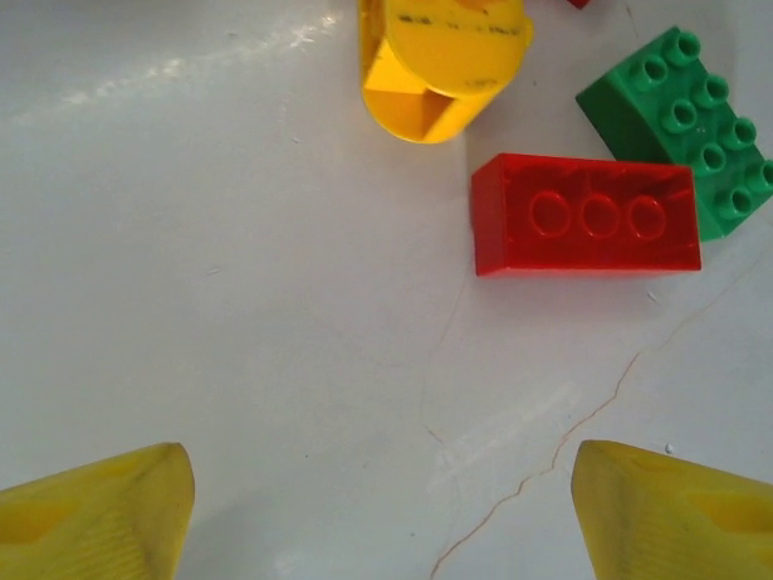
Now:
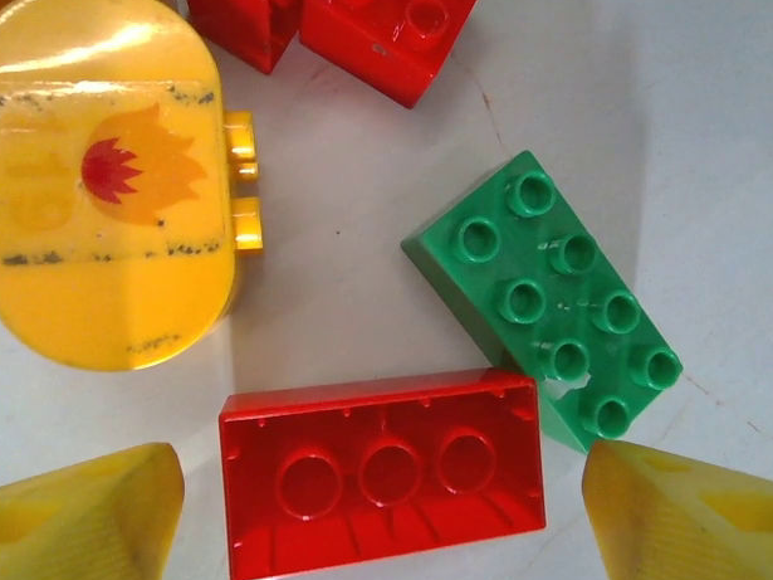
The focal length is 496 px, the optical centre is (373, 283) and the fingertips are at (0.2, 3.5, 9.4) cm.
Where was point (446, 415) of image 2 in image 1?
[632, 186]
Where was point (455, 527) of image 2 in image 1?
[641, 262]
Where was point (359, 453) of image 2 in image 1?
[580, 200]
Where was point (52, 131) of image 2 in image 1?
out of view
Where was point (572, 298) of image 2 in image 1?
[706, 125]
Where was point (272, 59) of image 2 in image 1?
out of view
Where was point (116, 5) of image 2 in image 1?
out of view
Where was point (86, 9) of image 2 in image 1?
out of view
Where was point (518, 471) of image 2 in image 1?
[680, 229]
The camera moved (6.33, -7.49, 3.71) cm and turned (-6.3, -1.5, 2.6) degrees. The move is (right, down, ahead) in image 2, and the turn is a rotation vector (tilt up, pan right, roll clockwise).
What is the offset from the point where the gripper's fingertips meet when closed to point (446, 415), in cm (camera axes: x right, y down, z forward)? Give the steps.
Same point in image 1: (632, 186)
Lens distortion: small
Corrected for the turn = (632, 186) rotated by (6.3, 1.5, -2.6) degrees = (651, 113)
Parallax in y = 113 - 415 = -302 px
Pixels from centre = 113 - 283 = -170 px
Depth = (focal length * move down - pixels from centre * move ahead) / parallax = (496 * (-7.49) - (-170) * 3.71) / (-302) = (-3715.04 - (-630.7)) / (-302) = -3084.34 / (-302) = 10.2 cm
Right of the camera = (x - centre x) * depth / focal length = (446 - 373) * 10.2 / 496 = 1.5 cm
Down from the camera = (y - centre y) * depth / focal length = (415 - 283) * 10.2 / 496 = 2.7 cm
From the fingertips = (right, down, depth) - fingertips = (1.5, 2.7, 10.2) - (0.2, 3.5, 9.4) = (1.3, -0.8, 0.8) cm
Would closing now pinch that exact spot? maybe
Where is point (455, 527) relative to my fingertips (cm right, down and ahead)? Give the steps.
Same point in image 1: (641, 262)
Lens distortion: small
Corrected for the turn = (641, 262) rotated by (6.3, 1.5, -2.6) degrees = (659, 193)
Parallax in y = 193 - 527 = -334 px
Pixels from centre = 193 - 283 = -90 px
Depth = (focal length * move down - pixels from centre * move ahead) / parallax = (496 * (-7.49) - (-90) * 3.71) / (-334) = (-3715.04 - (-333.9)) / (-334) = -3381.14 / (-334) = 10.1 cm
Right of the camera = (x - centre x) * depth / focal length = (455 - 373) * 10.1 / 496 = 1.7 cm
Down from the camera = (y - centre y) * depth / focal length = (527 - 283) * 10.1 / 496 = 5.0 cm
From the fingertips = (right, down, depth) - fingertips = (1.7, 5.0, 10.1) - (0.2, 3.5, 9.4) = (1.5, 1.5, 0.7) cm
Would closing now pinch that exact spot? maybe
